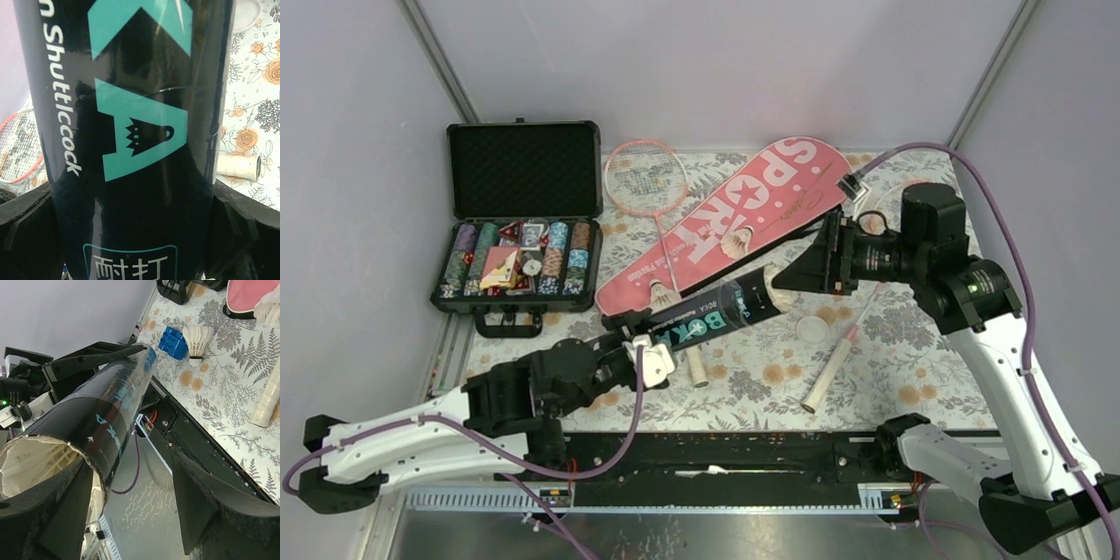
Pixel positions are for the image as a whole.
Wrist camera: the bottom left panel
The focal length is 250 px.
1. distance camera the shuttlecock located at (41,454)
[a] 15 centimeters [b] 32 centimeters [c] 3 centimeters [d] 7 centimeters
a
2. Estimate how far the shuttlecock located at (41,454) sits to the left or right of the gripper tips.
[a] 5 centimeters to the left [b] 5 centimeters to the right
a
